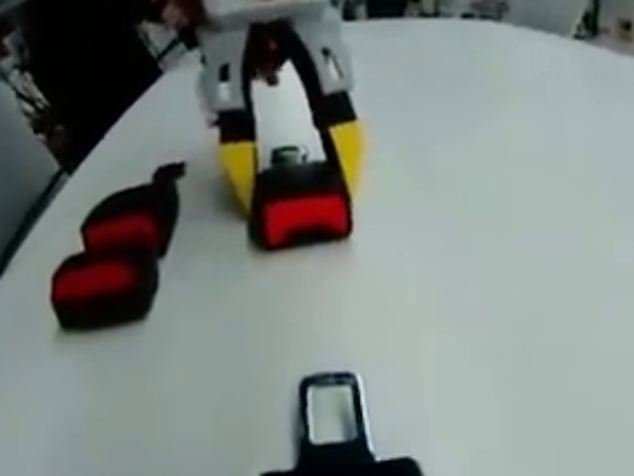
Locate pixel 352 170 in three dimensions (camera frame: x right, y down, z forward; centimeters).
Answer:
(2.1, -4.1, 28.2)

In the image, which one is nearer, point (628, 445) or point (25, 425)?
point (628, 445)

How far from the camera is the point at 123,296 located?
20.4cm

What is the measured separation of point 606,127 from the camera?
1.418 feet

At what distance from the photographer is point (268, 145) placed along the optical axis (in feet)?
1.36

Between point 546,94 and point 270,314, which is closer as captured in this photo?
point 270,314

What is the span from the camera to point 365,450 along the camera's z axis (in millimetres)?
125

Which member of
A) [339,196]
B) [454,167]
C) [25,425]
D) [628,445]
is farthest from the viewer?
[454,167]

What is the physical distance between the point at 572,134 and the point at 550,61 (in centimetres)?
50.1

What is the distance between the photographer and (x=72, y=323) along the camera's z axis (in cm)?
20.8

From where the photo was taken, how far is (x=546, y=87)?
58.3 cm

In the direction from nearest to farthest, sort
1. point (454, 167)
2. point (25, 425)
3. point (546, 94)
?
point (25, 425) → point (454, 167) → point (546, 94)

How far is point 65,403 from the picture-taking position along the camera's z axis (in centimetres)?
17.2

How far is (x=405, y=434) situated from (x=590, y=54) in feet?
3.77

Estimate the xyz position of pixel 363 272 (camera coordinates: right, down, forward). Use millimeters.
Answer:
(23, 17, 231)

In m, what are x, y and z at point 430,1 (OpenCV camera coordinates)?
(1.273, -2.865, 4.967)

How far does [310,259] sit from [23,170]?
0.33 m

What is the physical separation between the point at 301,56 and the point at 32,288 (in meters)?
0.23

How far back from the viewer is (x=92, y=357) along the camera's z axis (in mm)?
197

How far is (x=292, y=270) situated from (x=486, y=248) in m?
0.10

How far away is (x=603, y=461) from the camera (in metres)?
0.12

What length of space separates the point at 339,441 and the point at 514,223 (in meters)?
0.19
